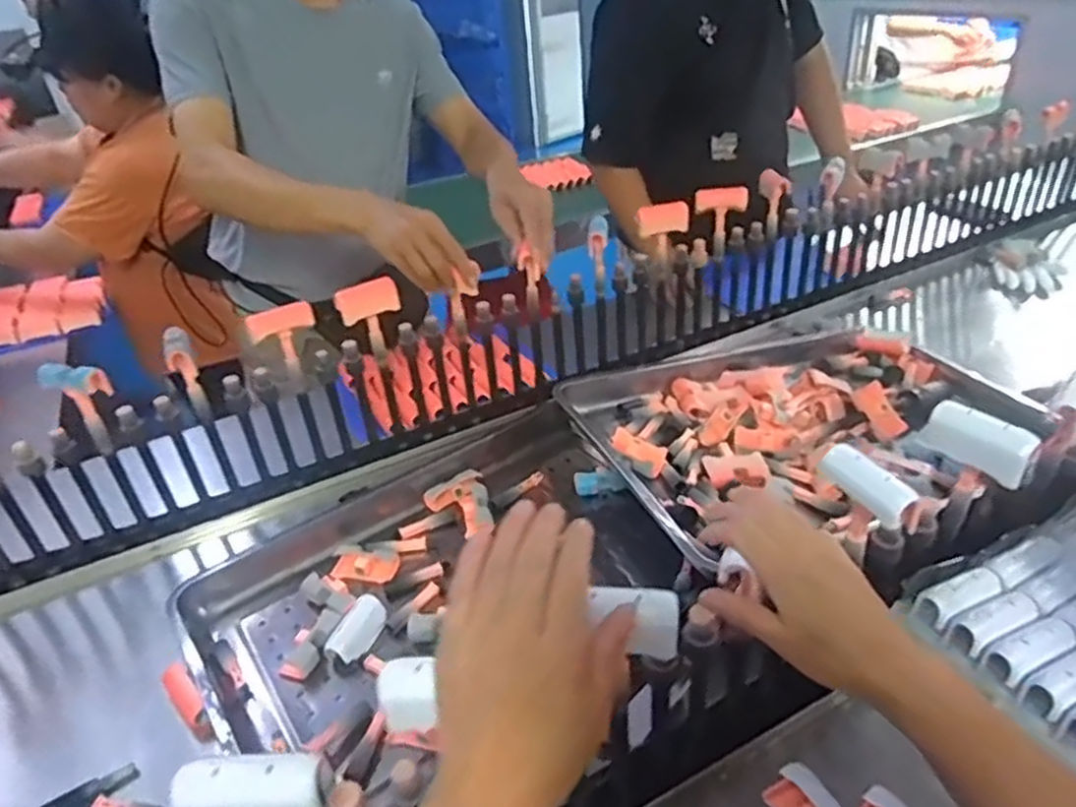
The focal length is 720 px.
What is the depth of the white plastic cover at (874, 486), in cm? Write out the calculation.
Edge pixels: (819, 459), (901, 525)
True span: about 7.8 cm
Span in the image = sqrt((901 - 819)^2 + (525 - 459)^2) = 105 px
Depth = focal length * true span / span in the image = 720 * 7.8 / 105 = 53.5 cm
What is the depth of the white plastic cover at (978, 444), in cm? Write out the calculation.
Edge pixels: (930, 415), (1030, 466)
True span: about 8.8 cm
Span in the image = sqrt((1030 - 930)^2 + (466 - 415)^2) = 112 px
Depth = focal length * true span / span in the image = 720 * 8.8 / 112 = 56.6 cm
